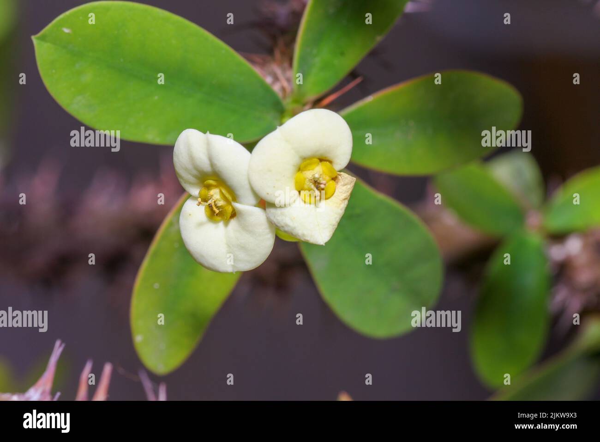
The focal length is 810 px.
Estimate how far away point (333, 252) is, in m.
0.127
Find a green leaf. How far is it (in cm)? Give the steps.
Position in the image: (431, 122)
Opposite edges: (355, 141), (521, 99)
Apparent size = sqrt((521 - 355)^2 + (141 - 99)^2) = 171 px
True size ≈ 2.7 cm
Depth = focal length * true size / apparent size = 810 * 2.7 / 171 = 12.8 cm
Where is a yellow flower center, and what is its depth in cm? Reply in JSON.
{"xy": [315, 180], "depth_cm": 9.5}
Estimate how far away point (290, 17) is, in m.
0.145
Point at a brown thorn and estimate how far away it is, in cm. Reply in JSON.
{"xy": [338, 93], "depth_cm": 12.1}
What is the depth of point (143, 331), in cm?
12.2
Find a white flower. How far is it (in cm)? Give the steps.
Position in the image: (219, 204)
Opposite edges: (195, 130), (241, 270)
Apparent size = sqrt((241 - 195)^2 + (270 - 130)^2) = 147 px
True size ≈ 1.7 cm
Depth = focal length * true size / apparent size = 810 * 1.7 / 147 = 9.4 cm
